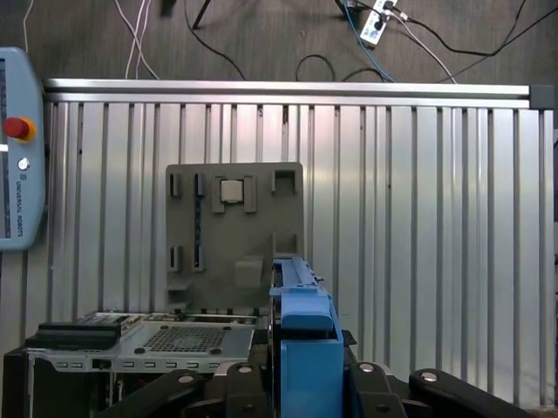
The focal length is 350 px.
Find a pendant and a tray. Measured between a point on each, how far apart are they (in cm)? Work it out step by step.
Pendant: pixel (17, 148), depth ≈ 49.5 cm
Tray: pixel (261, 218), depth ≈ 52.2 cm
Gap in the image plane ≈ 36.7 cm
Depth gap = 52.2 - 49.5 = 2.7 cm
Total distance = √(gap in the image plane² + depth gap²) = √(36.7² + 2.7²) = 36.8 cm
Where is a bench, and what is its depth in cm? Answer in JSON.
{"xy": [418, 218], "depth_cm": 53.2}
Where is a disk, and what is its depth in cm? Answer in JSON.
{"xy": [305, 340], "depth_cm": 12.1}
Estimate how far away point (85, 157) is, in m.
0.534
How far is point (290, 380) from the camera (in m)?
0.115
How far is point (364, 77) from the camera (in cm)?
140.1
